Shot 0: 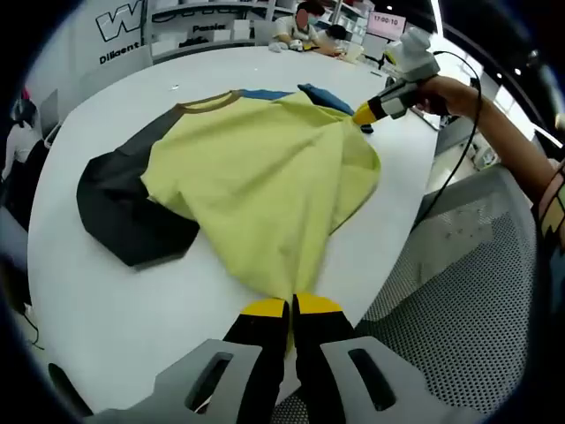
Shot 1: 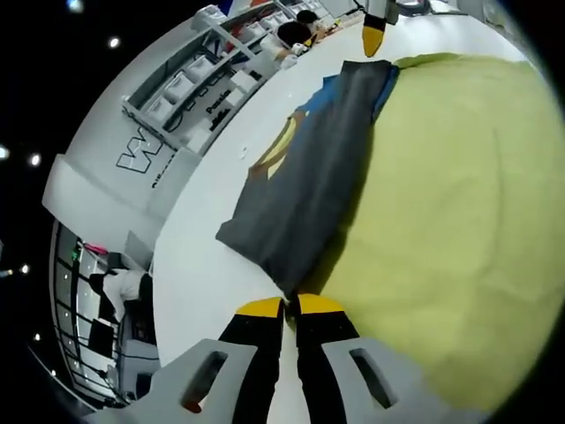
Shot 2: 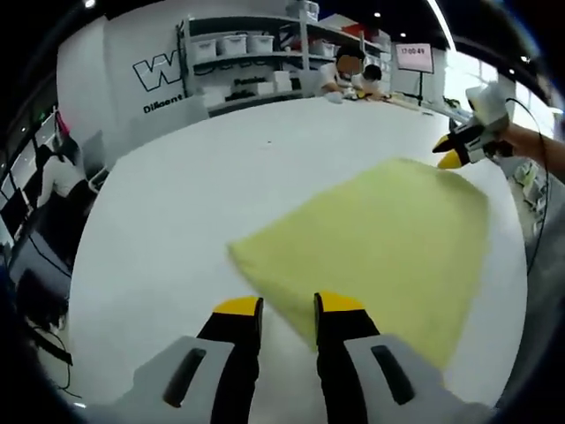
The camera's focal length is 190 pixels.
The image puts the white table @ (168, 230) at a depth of 211 millimeters.
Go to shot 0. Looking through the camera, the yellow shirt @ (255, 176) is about 177 millimeters away.
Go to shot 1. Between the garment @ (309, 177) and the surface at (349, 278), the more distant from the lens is the garment @ (309, 177).
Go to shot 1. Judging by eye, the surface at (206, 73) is 1555 millimeters from the camera.
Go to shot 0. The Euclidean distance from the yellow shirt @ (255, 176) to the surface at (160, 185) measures 105 millimeters.
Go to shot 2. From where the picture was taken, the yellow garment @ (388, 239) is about 176 millimeters away.
